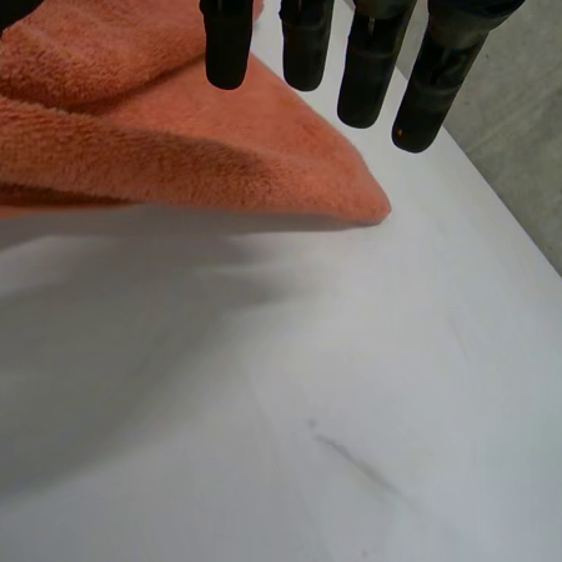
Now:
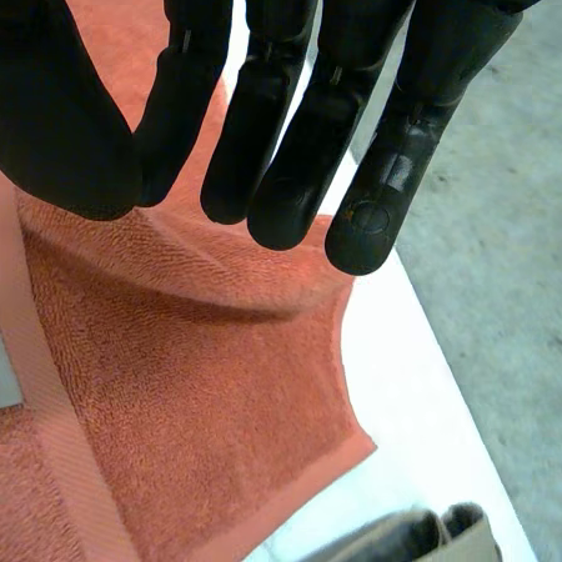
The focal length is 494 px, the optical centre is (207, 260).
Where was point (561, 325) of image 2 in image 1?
out of view
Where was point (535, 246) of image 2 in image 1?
out of view
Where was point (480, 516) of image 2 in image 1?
out of view
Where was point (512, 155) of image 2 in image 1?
out of view
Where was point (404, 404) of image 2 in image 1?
out of view
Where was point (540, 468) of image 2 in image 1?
out of view
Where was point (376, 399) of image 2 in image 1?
out of view
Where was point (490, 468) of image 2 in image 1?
out of view
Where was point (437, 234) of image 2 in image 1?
out of view
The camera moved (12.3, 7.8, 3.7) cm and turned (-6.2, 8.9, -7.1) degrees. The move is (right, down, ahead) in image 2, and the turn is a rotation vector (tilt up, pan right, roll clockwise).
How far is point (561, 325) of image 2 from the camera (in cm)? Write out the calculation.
In image 1: out of view, so can't triangulate
Estimated depth ~ 48.0 cm
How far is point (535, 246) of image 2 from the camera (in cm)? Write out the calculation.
In image 1: out of view, so can't triangulate
Estimated depth ~ 49.0 cm
